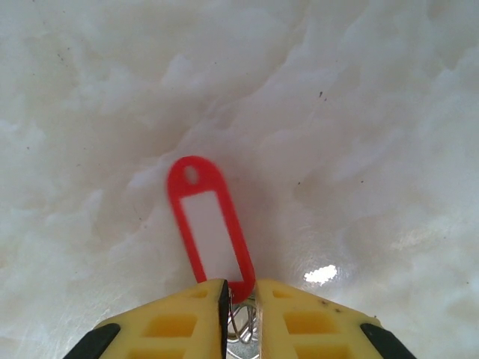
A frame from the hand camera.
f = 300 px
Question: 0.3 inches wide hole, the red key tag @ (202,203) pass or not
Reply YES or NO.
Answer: NO

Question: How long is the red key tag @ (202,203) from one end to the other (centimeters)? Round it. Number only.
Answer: 5

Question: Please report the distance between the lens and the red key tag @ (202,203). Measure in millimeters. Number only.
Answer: 97

